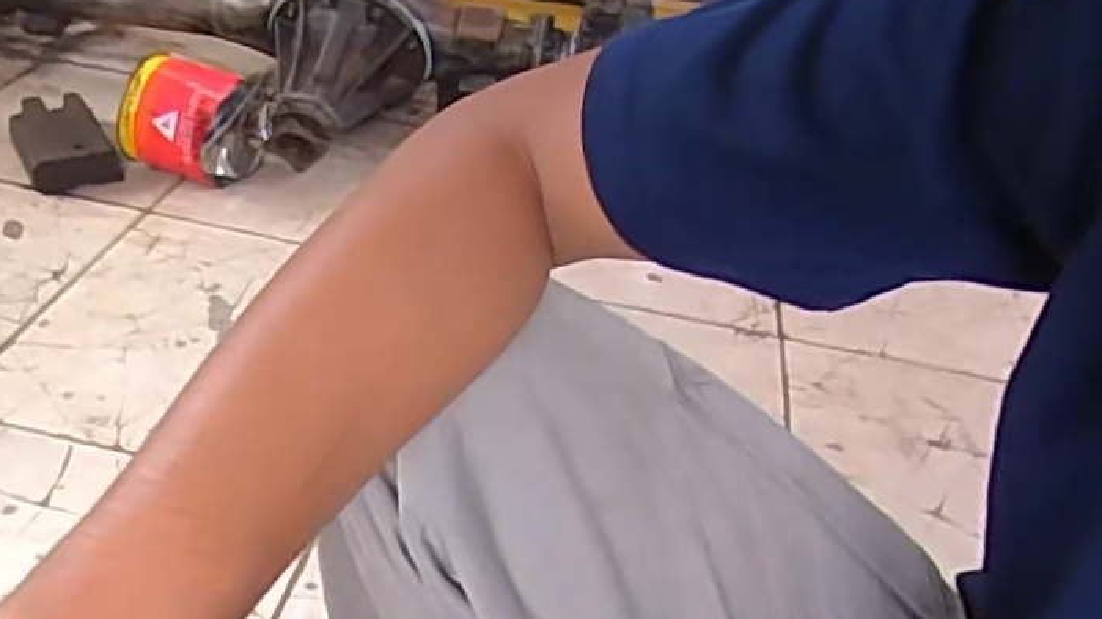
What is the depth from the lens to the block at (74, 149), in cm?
142.9
